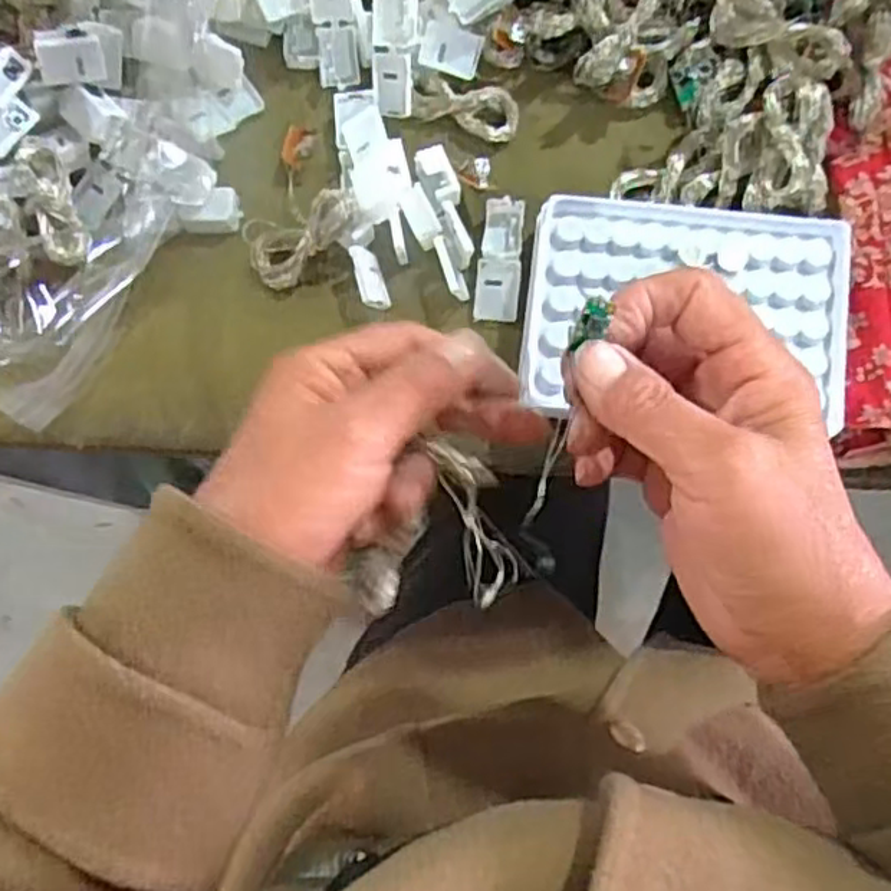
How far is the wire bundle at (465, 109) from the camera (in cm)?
39.4
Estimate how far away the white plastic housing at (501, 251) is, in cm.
37.8
